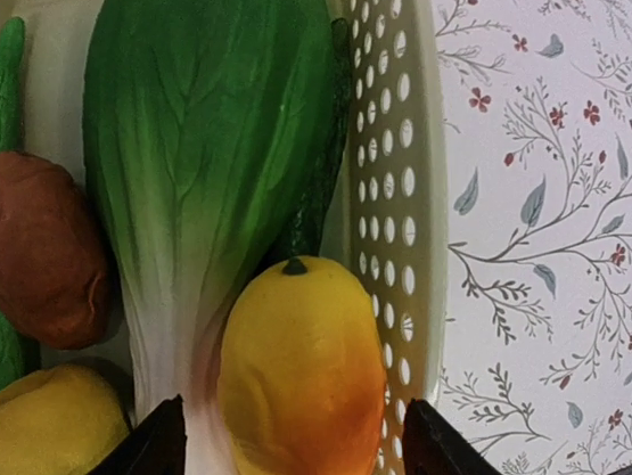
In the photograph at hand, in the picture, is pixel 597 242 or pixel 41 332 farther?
pixel 597 242

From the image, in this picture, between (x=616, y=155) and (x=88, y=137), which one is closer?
(x=88, y=137)

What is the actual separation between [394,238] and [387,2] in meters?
0.08

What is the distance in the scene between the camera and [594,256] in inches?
8.10

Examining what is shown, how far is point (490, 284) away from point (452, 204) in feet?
0.16

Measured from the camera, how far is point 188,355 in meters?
0.12

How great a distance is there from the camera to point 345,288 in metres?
0.11

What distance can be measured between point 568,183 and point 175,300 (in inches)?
8.70

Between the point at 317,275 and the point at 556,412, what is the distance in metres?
0.21

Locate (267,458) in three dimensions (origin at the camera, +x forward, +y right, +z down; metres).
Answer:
(0.101, -0.014, 0.065)

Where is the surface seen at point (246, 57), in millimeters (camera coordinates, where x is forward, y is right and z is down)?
(109, -21, -55)

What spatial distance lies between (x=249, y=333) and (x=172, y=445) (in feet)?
0.12

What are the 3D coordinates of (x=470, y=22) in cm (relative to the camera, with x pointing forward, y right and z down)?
(18.9, 9.1, -12.3)

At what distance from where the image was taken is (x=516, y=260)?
0.646ft

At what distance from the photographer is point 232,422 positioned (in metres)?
0.11

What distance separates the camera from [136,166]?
109 mm

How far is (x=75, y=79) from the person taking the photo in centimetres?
15.9

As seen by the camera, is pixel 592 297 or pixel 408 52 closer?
pixel 408 52

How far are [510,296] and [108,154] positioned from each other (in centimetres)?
20.5

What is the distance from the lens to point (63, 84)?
15.8cm

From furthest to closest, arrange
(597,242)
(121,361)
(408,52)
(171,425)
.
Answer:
(597,242)
(121,361)
(408,52)
(171,425)

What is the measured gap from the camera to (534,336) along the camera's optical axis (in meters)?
0.20

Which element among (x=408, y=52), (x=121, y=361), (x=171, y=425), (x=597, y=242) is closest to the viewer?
(x=171, y=425)
